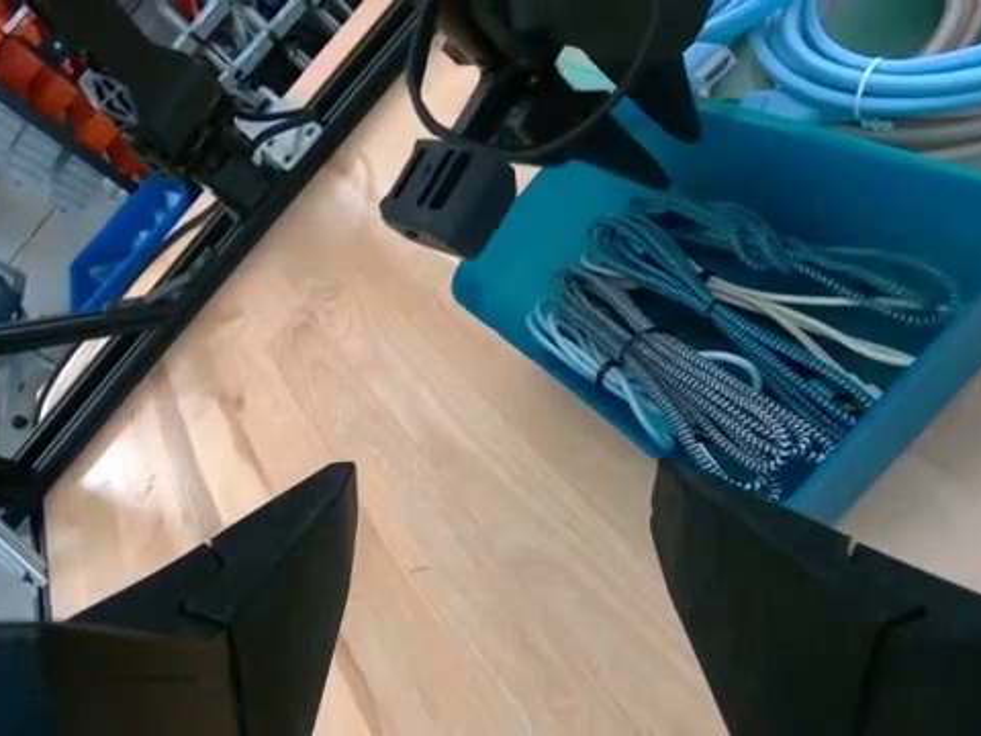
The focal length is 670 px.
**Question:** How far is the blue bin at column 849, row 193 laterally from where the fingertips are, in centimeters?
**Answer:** Right by 14.0 centimetres

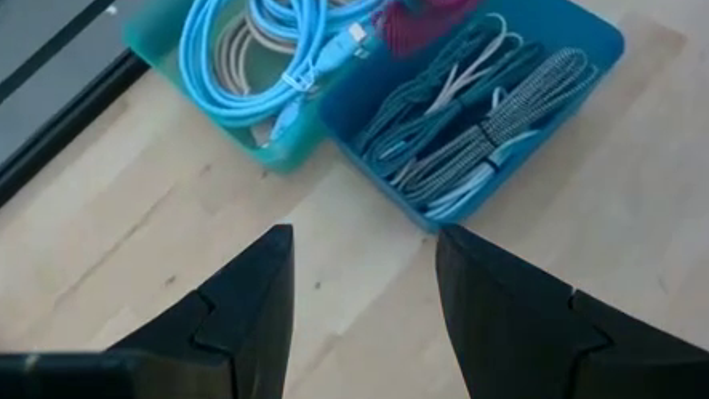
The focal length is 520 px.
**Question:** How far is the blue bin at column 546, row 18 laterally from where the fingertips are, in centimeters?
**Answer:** Right by 16.7 centimetres

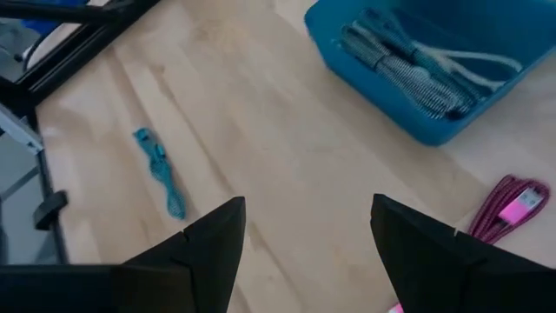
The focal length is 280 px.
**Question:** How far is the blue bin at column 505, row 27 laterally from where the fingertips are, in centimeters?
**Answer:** Right by 18.8 centimetres

